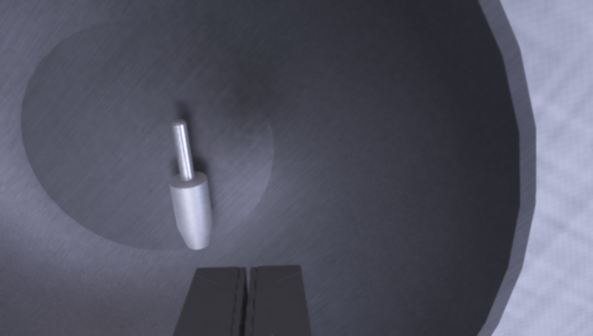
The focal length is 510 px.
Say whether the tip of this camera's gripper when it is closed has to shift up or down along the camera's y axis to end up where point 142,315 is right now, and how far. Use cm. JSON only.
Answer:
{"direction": "down", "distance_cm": 2.1}

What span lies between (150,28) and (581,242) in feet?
0.490

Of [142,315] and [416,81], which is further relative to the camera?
[142,315]

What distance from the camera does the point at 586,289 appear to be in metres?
0.176

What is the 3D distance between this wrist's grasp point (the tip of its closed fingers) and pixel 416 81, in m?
0.060

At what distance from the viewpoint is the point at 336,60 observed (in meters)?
0.127

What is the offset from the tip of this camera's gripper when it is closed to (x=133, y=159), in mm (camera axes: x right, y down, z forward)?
(-38, -30, 35)

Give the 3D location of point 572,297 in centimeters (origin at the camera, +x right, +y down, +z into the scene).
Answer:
(9.6, 4.5, 17.7)

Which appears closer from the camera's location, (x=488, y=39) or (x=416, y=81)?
(x=488, y=39)

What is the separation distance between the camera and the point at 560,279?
0.174 meters

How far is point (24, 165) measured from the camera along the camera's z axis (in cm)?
14.9

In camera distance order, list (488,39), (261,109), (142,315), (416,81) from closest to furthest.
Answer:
1. (488,39)
2. (416,81)
3. (261,109)
4. (142,315)

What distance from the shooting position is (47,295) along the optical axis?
0.527ft

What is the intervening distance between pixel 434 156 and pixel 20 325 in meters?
0.134

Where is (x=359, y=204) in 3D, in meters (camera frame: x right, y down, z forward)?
(0.018, 0.010, 0.144)

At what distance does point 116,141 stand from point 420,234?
0.292 feet

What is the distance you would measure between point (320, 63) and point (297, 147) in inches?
1.05

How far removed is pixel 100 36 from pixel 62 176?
1.78 inches

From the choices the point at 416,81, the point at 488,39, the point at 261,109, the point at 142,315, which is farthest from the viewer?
the point at 142,315

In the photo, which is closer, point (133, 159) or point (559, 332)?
point (133, 159)

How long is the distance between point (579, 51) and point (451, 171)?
57 millimetres

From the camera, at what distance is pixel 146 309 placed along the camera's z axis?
166mm

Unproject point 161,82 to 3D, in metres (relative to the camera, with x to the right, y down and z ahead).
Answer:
(-0.037, -0.023, 0.138)

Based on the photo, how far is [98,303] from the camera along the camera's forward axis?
0.165 meters

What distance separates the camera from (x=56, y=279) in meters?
0.162

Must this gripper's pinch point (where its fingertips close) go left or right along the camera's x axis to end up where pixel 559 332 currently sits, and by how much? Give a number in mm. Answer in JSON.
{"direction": "right", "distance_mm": 106}

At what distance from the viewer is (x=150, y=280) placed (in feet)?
0.547
